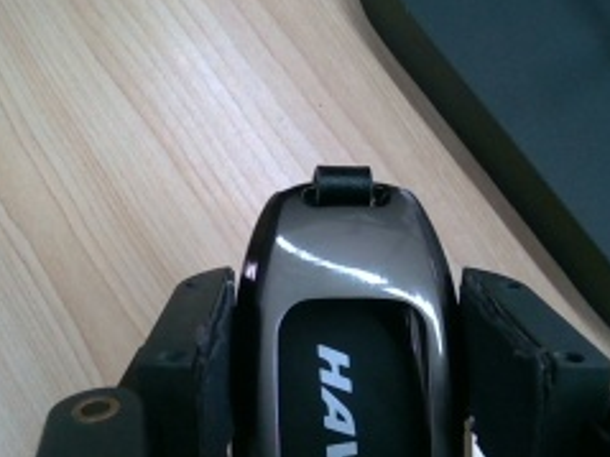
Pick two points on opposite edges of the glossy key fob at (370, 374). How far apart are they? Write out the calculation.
True size ≈ 3.4 cm
Opposite edges: (235, 378), (452, 373)
Apparent size = √((452 − 235)² + (378 − 373)²) = 217 px
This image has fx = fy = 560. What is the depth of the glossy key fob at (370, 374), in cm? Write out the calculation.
Distance = focal length × true size ÷ apparent size = 560 × 3.4 ÷ 217 = 8.8 cm
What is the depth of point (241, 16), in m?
0.246
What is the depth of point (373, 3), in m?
0.240
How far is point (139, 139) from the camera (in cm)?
23.1
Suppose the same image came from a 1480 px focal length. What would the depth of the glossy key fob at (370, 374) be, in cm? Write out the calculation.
Distance = focal length × true size ÷ apparent size = 1480 × 3.4 ÷ 217 = 23.2 cm
